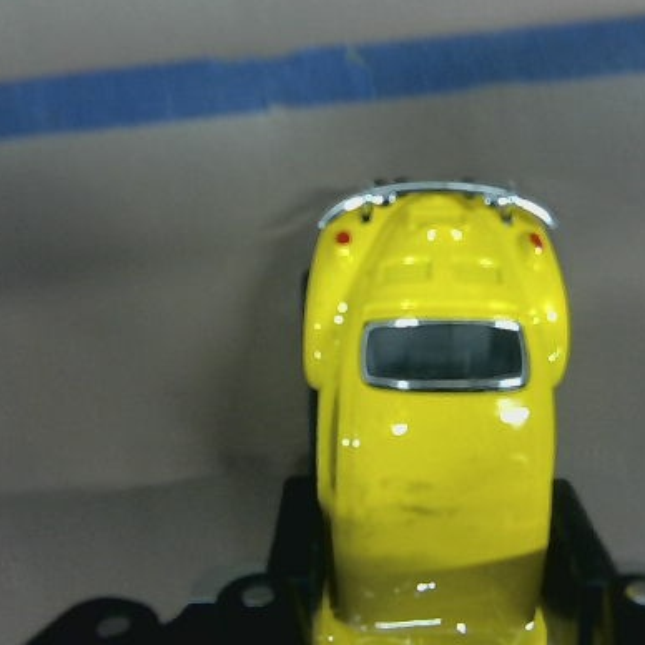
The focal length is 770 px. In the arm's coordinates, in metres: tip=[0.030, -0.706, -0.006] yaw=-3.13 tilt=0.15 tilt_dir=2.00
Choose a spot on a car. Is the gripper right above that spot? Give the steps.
Car: at (436, 341)
Where the gripper would land: (421, 509)
Gap right in the image ≈ 0.000 m
Gap up in the image ≈ 0.050 m
Image right, in the arm's axes = (cos(yaw), sin(yaw)) = (cos(-3.13), sin(-3.13)) = (-1.000, -0.012)
Image up, in the arm's axes = (-sin(yaw), cos(yaw)) = (0.012, -1.000)
Move = gap right × image right + gap up × image up = 0.000 × (-1.000, -0.012) + 0.050 × (0.012, -1.000) = (0.001, -0.050) m
New position = tip + move = (0.030, -0.706) + (0.001, -0.050) = (0.031, -0.756) m
Length of the move = √(0.001² + (-0.050)²) = 0.050 m
Lined up (within 0.02 m)? 0.050 ≥ 0.02, so no
